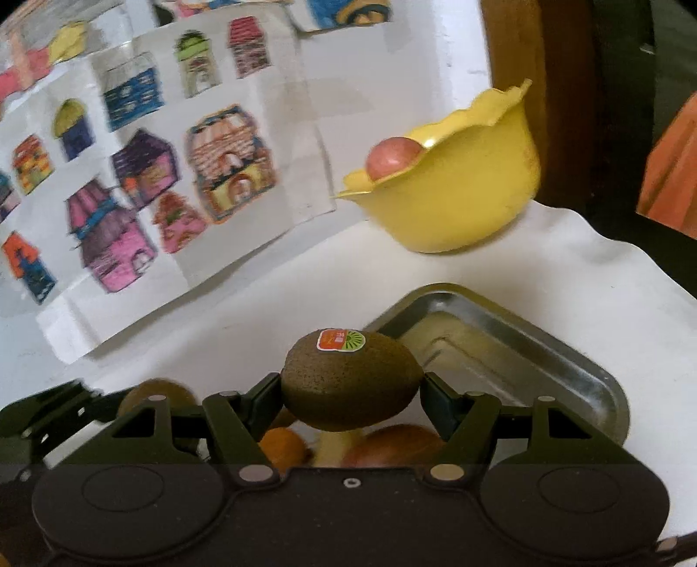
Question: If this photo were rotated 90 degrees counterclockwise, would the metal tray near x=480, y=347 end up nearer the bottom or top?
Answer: top

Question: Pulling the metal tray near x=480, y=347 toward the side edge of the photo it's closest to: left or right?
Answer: right

